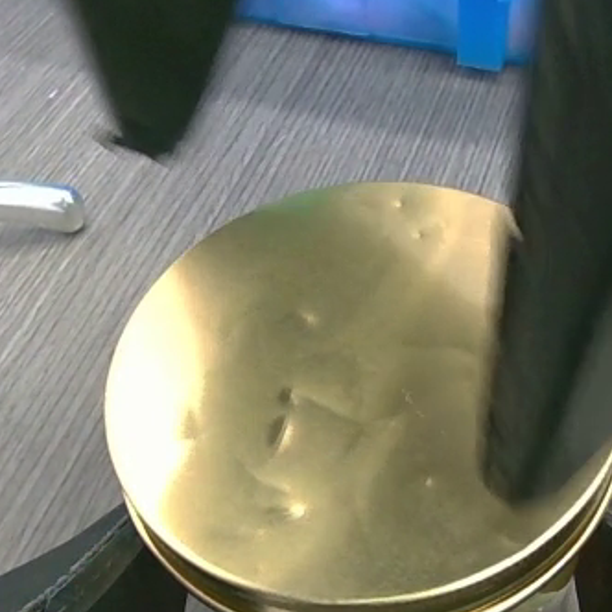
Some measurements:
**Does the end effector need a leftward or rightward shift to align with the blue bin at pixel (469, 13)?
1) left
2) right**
2) right

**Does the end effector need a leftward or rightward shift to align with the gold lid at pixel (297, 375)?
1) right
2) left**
2) left

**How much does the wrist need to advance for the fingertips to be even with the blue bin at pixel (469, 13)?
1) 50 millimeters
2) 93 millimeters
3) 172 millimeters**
3) 172 millimeters

